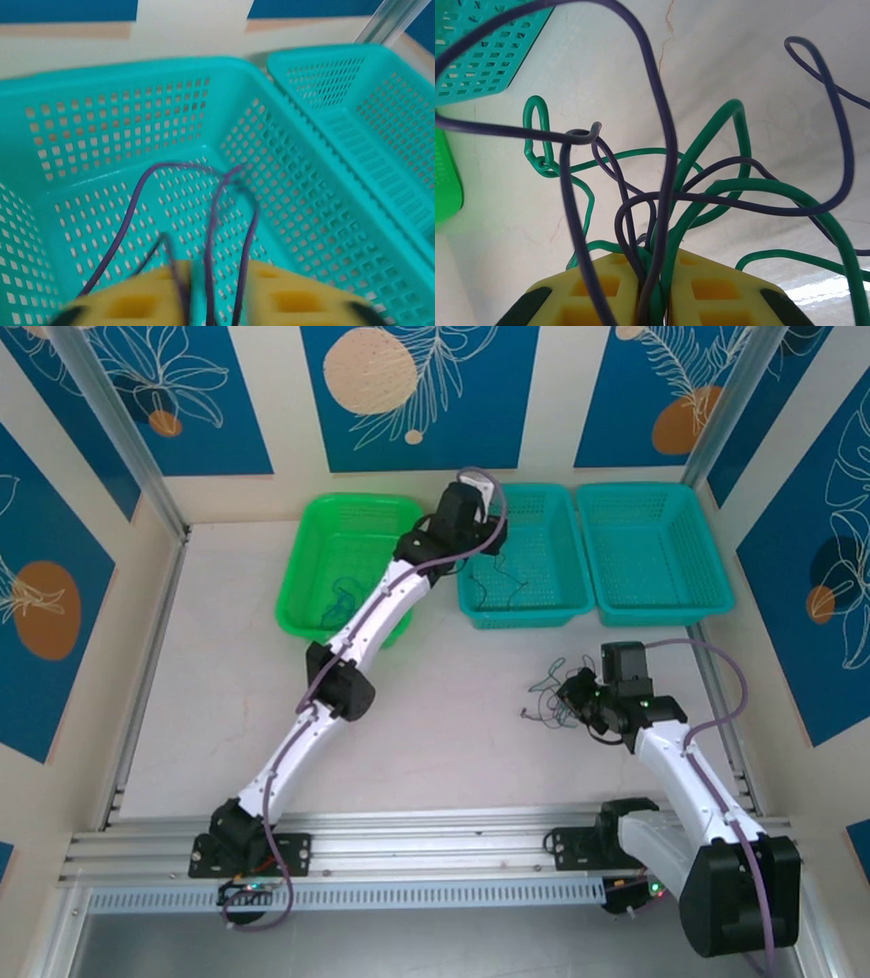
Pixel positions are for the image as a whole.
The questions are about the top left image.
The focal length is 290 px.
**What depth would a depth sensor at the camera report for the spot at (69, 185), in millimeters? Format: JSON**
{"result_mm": 266}

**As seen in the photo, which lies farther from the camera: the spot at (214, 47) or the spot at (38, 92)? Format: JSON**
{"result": "spot at (214, 47)"}

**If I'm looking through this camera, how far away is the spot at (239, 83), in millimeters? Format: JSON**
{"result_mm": 297}

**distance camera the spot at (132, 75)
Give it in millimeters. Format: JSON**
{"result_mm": 240}

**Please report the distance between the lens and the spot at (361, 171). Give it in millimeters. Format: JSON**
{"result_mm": 253}

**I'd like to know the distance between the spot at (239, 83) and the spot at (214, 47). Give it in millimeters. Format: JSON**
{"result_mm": 55}

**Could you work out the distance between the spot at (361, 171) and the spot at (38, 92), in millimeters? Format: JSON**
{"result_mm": 265}

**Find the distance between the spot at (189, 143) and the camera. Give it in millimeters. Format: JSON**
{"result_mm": 333}

